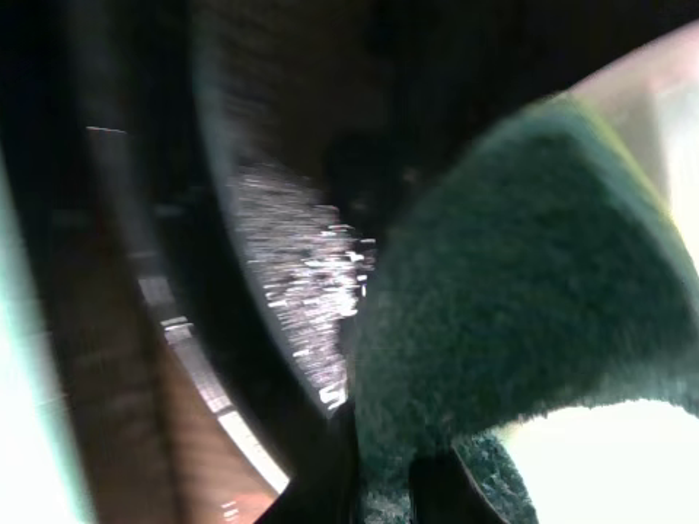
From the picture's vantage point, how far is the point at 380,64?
0.09 meters

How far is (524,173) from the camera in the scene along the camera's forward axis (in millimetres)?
93

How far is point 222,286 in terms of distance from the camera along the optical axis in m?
0.12

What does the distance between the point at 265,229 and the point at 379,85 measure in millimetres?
40

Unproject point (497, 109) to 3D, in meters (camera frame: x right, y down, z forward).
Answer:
(0.030, -0.031, 0.095)

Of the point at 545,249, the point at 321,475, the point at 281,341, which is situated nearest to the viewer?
the point at 321,475

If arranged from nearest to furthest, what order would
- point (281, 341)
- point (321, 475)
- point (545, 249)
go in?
point (321, 475) < point (545, 249) < point (281, 341)

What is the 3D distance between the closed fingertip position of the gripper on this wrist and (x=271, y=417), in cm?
4.7

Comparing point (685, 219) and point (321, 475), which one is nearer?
point (321, 475)

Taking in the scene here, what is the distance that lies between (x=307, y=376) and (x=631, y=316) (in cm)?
7.9

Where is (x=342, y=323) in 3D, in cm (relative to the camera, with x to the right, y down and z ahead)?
(-0.1, 1.5, 11.8)

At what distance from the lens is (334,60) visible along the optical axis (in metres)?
0.09

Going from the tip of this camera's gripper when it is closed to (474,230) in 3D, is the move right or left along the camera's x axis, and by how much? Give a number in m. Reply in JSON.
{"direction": "right", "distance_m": 0.019}

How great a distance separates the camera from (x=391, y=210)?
10.4 centimetres

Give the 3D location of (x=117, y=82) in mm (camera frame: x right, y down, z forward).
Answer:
(-47, -37, 99)

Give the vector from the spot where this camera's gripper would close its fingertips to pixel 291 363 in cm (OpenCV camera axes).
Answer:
(-2.0, -0.7, 3.0)

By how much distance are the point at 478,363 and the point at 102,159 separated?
9.0cm

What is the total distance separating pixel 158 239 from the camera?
0.11 metres

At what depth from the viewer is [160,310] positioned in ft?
0.40

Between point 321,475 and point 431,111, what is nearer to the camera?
point 321,475

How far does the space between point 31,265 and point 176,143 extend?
0.174 ft

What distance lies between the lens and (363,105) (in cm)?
9.5

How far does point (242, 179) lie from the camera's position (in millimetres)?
105

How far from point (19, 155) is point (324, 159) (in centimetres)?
6.8

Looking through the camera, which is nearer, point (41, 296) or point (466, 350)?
point (466, 350)

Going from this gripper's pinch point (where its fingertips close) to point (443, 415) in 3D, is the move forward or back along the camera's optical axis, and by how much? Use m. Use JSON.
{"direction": "back", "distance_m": 0.018}

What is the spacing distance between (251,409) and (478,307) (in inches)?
3.03
